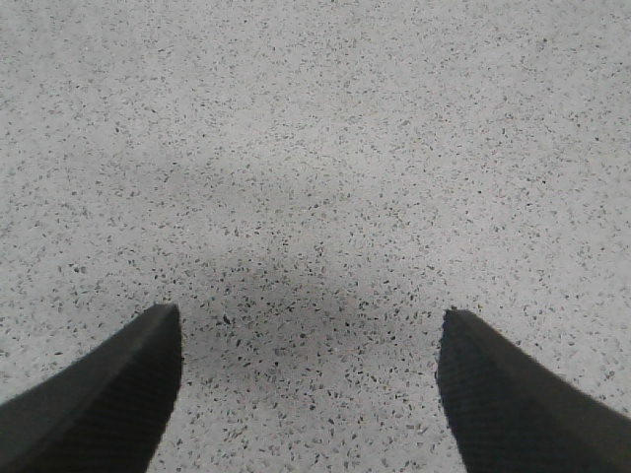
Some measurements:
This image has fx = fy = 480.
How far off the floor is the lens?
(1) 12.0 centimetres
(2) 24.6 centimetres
2
